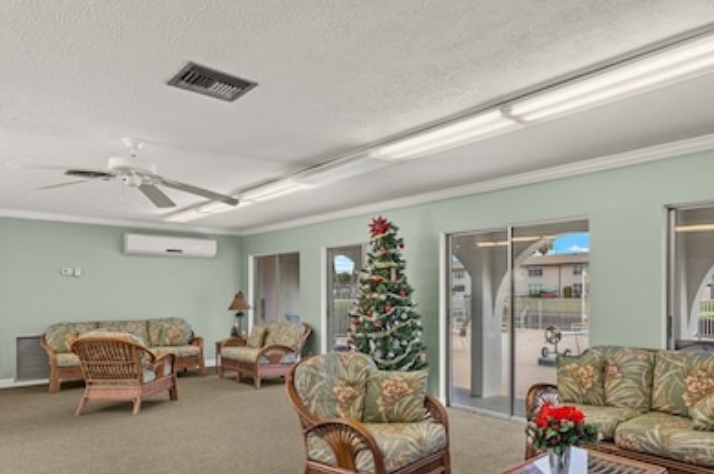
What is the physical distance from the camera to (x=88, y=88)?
335cm

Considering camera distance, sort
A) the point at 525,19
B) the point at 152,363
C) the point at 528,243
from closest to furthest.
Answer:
the point at 525,19, the point at 528,243, the point at 152,363

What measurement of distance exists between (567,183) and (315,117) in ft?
8.29

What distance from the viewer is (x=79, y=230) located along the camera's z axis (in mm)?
8719

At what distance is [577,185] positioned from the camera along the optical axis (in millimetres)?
4604

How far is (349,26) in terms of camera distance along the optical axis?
2464 millimetres

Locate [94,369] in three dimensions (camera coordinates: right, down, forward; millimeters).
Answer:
(-2893, 1528, 6016)

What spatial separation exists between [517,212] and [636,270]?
55.2 inches

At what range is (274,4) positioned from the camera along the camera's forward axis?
2.32 m

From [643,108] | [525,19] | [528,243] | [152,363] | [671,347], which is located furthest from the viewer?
[152,363]

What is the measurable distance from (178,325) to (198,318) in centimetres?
86

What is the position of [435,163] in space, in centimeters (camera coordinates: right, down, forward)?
(76, -67, 473)

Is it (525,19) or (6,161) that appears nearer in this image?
(525,19)

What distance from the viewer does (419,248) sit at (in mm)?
6239

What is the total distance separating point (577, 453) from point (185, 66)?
2882 millimetres

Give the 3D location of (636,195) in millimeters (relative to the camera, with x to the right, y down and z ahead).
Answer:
(2445, -360, 4134)

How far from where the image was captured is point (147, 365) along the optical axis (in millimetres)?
6216

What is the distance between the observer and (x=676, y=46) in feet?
7.56

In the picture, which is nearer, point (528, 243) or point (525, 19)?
point (525, 19)

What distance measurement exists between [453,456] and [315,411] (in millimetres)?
1435

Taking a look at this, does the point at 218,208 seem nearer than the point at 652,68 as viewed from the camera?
No

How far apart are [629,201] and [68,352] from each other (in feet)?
25.1

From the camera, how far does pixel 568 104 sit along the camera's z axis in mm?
2983
